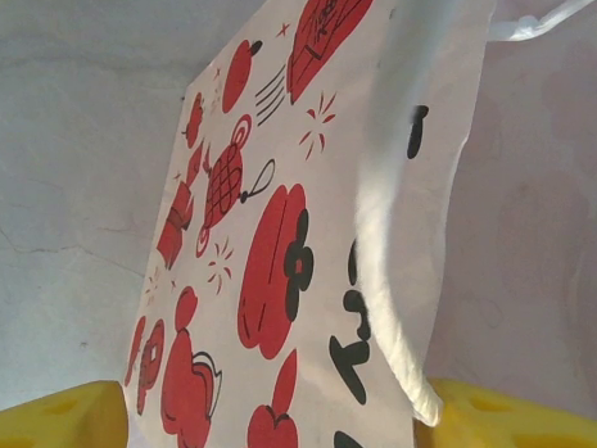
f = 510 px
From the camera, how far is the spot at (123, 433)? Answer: 9.2 cm
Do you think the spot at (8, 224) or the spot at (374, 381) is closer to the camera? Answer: the spot at (374, 381)
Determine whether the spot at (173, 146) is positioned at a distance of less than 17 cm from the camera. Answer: no
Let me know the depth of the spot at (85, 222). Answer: 30.5 cm
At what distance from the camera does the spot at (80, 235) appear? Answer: 30.3 cm
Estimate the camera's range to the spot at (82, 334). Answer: 30.0 cm
